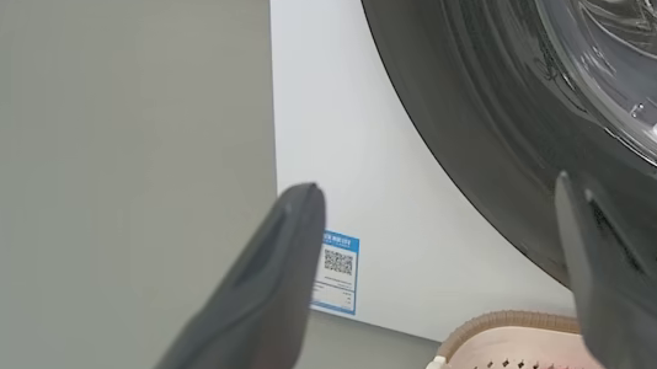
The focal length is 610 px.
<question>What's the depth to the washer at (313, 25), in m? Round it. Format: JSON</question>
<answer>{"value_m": 0.38}</answer>
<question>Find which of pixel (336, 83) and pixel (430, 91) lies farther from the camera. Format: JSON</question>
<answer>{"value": "pixel (336, 83)"}</answer>
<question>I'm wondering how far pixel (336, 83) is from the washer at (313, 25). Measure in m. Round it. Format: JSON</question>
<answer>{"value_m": 0.04}</answer>
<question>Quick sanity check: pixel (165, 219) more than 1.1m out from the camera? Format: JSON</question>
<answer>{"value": false}</answer>
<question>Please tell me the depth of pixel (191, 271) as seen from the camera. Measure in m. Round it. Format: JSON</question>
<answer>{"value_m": 0.64}</answer>
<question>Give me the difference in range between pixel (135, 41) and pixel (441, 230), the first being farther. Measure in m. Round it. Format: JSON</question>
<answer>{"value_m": 0.49}</answer>
